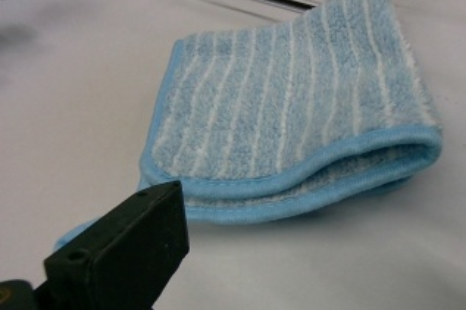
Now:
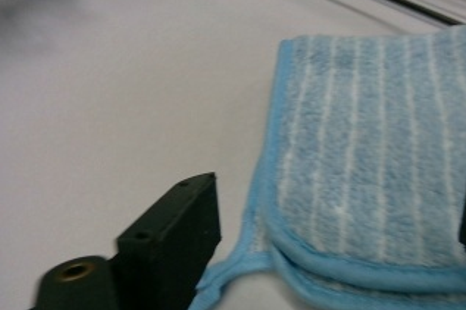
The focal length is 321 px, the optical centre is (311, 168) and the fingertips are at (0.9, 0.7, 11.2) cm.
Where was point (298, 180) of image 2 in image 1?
[172, 135]
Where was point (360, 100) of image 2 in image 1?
[230, 74]
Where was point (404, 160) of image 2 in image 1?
[253, 110]
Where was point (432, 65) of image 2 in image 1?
[292, 42]
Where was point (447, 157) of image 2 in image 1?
[286, 103]
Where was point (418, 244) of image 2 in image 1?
[250, 164]
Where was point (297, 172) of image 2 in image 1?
[173, 130]
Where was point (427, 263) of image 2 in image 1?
[255, 175]
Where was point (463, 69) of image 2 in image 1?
[312, 41]
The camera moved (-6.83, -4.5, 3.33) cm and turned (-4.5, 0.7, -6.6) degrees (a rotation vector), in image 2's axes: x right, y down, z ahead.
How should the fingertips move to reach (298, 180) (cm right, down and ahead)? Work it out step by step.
Same point in image 1: (172, 135)
Lens distortion: small
Without the rotation = (172, 135) rotated by (4.5, -0.7, 6.6) degrees = (172, 93)
Shift in x = 172 - 298 = -126 px
Pixels from centre = 172 - 311 = -139 px
Depth = (focal length * move right - pixels from centre * move ahead) / shift = (321 * (-6.83) - (-139) * 3.33) / (-126) = (-2192.43 - (-462.87)) / (-126) = -1729.56 / (-126) = 13.7 cm
Right of the camera = (x - centre x) * depth / focal length = (298 - 311) * 13.7 / 321 = -0.6 cm
Down from the camera = (y - centre y) * depth / focal length = (180 - 168) * 13.7 / 321 = 0.5 cm
From the fingertips = (right, down, depth) - fingertips = (-0.6, 0.5, 13.7) - (0.9, 0.7, 11.2) = (-1.5, -0.2, 2.5) cm
Between the fingers? no
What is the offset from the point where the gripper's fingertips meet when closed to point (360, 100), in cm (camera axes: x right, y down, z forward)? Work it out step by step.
Same point in image 1: (230, 74)
Lens distortion: small
Without the rotation = (230, 74) rotated by (4.5, -0.7, 6.6) degrees = (237, 36)
Shift in x = 237 - 360 = -123 px
Pixels from centre = 237 - 311 = -74 px
Depth = (focal length * move right - pixels from centre * move ahead) / shift = (321 * (-6.83) - (-74) * 3.33) / (-123) = (-2192.43 - (-246.42)) / (-123) = -1946.01 / (-123) = 15.8 cm
Right of the camera = (x - centre x) * depth / focal length = (360 - 311) * 15.8 / 321 = 2.4 cm
Down from the camera = (y - centre y) * depth / focal length = (100 - 168) * 15.8 / 321 = -3.3 cm
From the fingertips = (right, down, depth) - fingertips = (2.4, -3.3, 15.8) - (0.9, 0.7, 11.2) = (1.5, -4.0, 4.6) cm
Between the fingers? no
